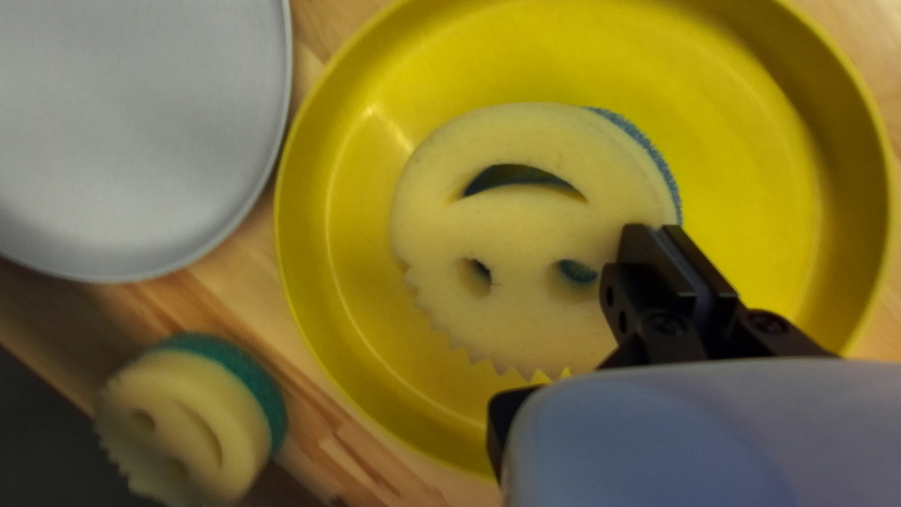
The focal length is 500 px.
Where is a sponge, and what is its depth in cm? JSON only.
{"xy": [530, 176], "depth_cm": 15.6}
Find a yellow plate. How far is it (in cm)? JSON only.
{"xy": [721, 71], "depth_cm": 19.1}
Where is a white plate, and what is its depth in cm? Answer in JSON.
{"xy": [145, 81], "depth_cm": 23.6}
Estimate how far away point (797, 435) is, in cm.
6.8
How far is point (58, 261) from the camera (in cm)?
26.4
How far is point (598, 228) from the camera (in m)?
0.153
